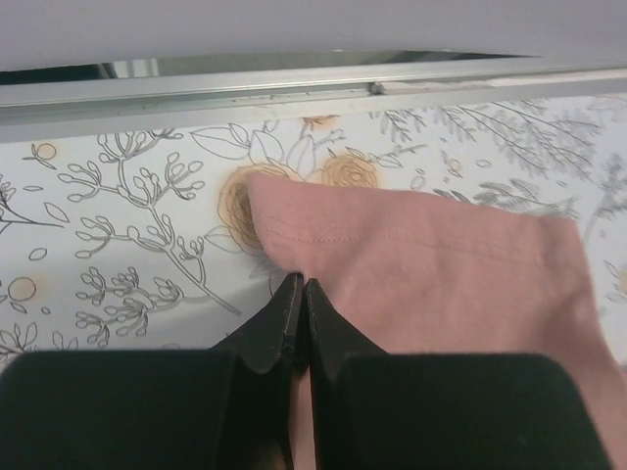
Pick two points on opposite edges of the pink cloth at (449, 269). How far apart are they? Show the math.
Real size: about 17.9 cm
Opposite edges: (261, 174), (610, 352)
Apparent size = sqrt((610 - 261)^2 + (352 - 174)^2) = 392 px
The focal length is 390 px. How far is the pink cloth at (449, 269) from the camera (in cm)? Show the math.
Depth = focal length * real size / apparent size = 390 * 17.9 / 392 = 17.8 cm
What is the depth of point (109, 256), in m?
0.15
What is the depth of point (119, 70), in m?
0.18
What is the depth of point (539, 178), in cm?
19.9
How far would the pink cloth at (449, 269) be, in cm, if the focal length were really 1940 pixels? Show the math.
Depth = focal length * real size / apparent size = 1940 * 17.9 / 392 = 88.6 cm
